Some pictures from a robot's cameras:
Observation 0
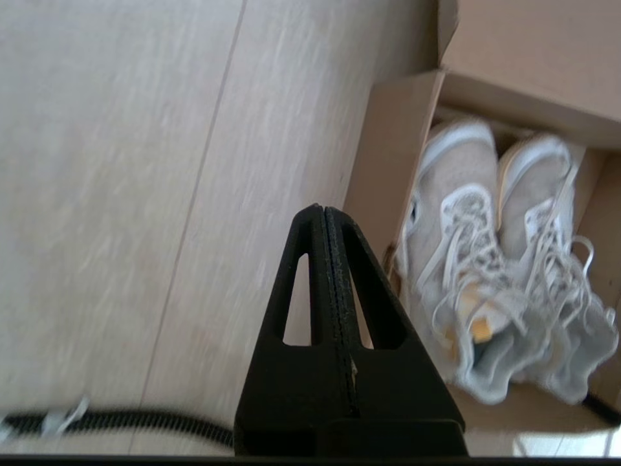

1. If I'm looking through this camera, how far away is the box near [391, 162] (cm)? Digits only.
35.8
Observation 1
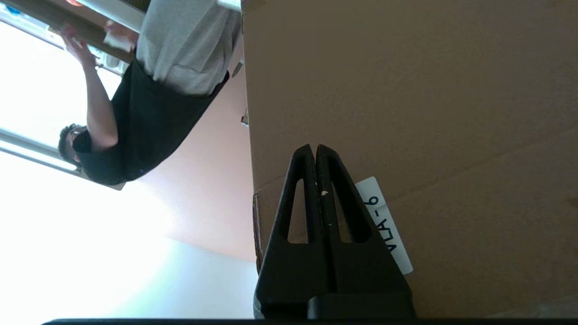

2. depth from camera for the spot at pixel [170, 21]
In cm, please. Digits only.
74.0
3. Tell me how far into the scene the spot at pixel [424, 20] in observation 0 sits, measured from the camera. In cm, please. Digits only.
42.8
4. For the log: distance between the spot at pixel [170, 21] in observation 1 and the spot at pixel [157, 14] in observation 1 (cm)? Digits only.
3.9
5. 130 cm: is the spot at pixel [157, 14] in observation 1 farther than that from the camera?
no
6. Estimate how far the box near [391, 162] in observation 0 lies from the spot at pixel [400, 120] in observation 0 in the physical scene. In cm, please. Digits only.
3.6
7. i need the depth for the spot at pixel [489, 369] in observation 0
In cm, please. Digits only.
40.2
